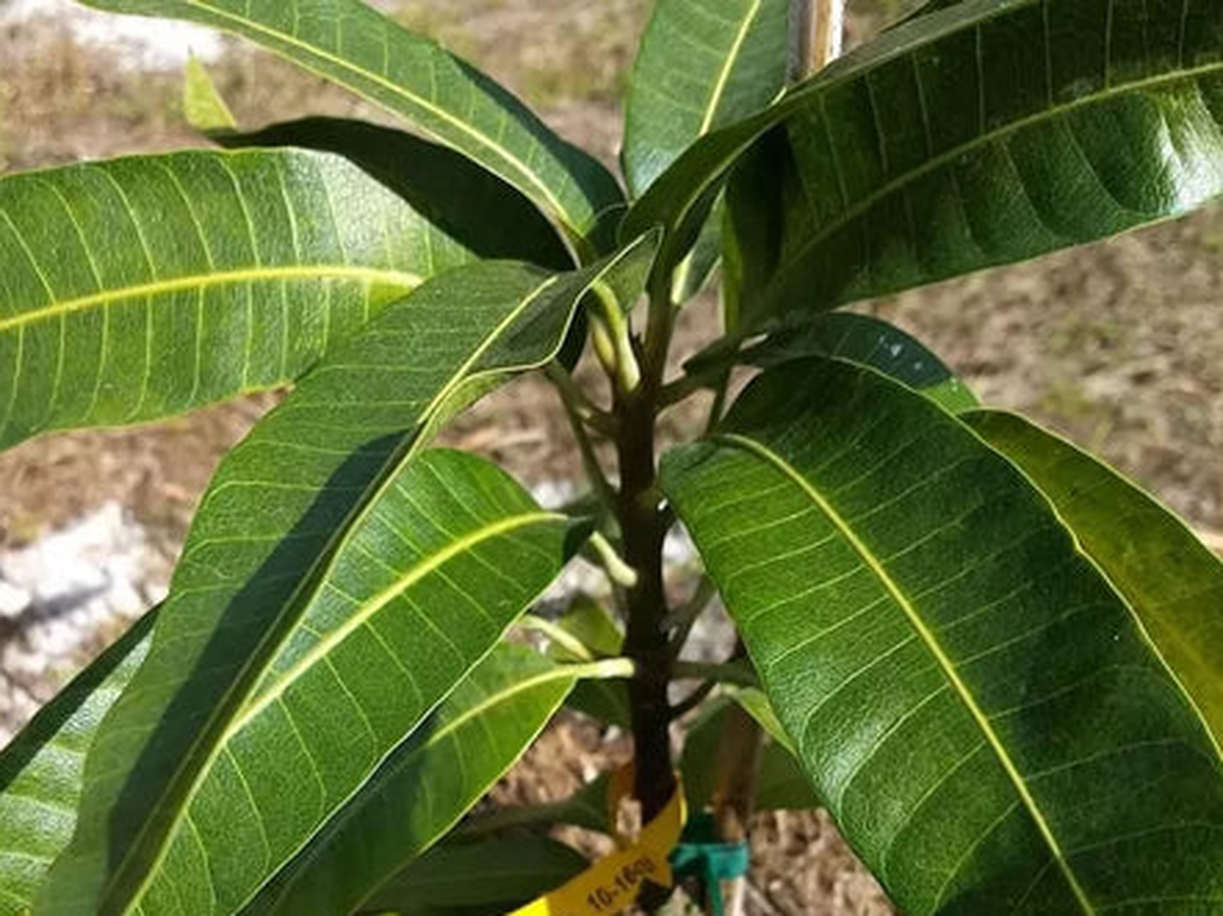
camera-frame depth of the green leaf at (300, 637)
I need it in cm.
~60.2 cm
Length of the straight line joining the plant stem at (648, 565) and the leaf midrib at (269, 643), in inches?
~9.0 in
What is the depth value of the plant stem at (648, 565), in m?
~0.718 m
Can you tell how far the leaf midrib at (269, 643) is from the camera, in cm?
~51.2 cm
